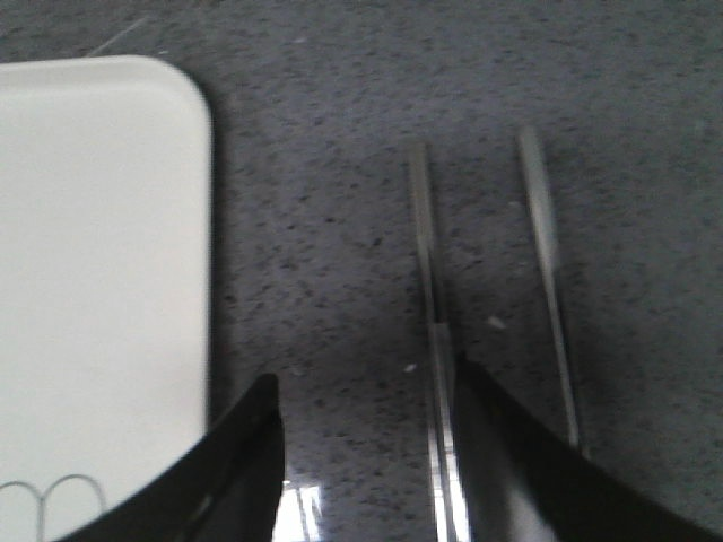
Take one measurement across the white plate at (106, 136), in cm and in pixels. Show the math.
Actual span ≈ 16.7 cm
Opposite edges: (105, 58), (105, 495)
Span in pixels = 495 − 58 = 437 px
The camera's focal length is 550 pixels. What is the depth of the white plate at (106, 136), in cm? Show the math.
Distance = focal length × actual span / span in pixels = 550 × 16.7 / 437 = 21.0 cm
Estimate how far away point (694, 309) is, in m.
0.222
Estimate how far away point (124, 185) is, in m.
0.226
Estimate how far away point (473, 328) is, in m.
0.219
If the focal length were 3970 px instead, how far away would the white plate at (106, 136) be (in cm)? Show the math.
Distance = focal length × actual span / span in pixels = 3970 × 16.7 / 437 = 151.7 cm
